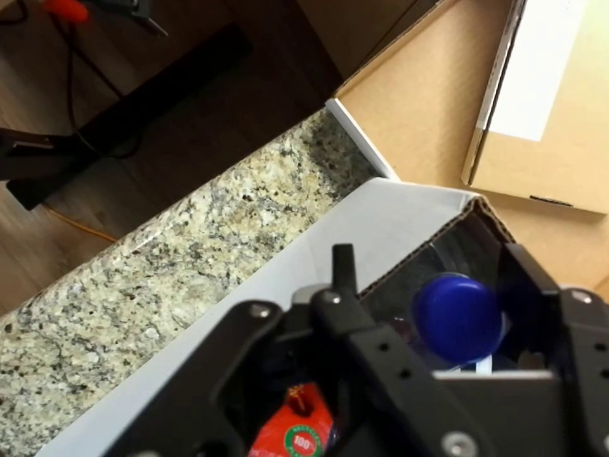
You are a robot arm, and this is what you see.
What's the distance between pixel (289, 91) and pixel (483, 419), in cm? 122.7 cm
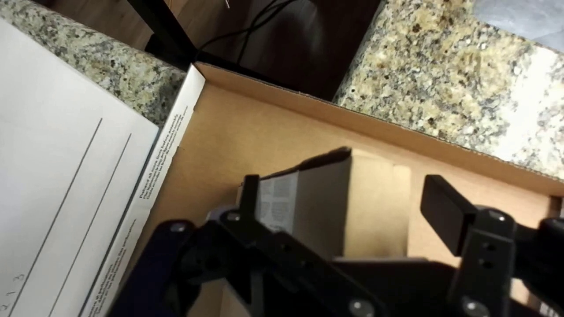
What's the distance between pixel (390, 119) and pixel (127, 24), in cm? 136.8 cm
